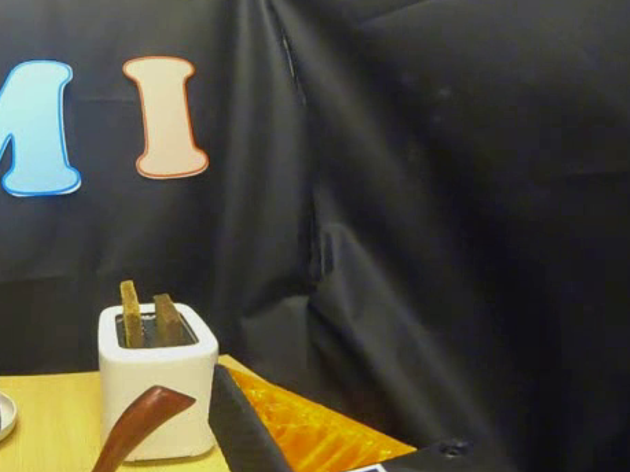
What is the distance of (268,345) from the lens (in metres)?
0.993

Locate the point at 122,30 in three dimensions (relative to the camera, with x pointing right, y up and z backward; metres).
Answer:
(-0.392, 0.526, -0.817)

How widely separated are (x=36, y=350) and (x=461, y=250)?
2.698 ft

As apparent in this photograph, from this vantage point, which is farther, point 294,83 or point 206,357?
point 294,83

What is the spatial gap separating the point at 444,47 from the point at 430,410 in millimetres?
738

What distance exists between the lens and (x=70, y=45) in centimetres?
73.4

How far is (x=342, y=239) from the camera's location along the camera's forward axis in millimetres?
975

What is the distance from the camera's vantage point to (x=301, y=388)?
958 millimetres

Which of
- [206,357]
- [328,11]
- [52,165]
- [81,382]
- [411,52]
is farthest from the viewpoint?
[328,11]

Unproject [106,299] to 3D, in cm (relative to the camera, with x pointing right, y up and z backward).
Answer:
(-39.7, -15.0, -78.4)

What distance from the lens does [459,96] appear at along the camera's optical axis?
761mm

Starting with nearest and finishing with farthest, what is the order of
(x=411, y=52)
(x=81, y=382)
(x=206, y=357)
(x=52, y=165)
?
(x=206, y=357)
(x=81, y=382)
(x=52, y=165)
(x=411, y=52)

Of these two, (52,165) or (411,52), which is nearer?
(52,165)

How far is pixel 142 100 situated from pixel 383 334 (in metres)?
0.742

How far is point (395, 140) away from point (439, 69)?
7.51 inches

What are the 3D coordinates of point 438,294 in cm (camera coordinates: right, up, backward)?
(24.6, -12.4, -82.1)

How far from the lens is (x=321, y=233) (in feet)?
3.304

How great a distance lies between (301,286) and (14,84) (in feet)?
2.635

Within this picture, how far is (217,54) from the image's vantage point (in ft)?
3.224

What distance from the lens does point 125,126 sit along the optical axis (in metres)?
0.815

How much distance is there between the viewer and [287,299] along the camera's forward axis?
102.3 cm

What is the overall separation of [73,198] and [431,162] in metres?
0.701

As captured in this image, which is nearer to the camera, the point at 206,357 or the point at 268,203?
the point at 206,357
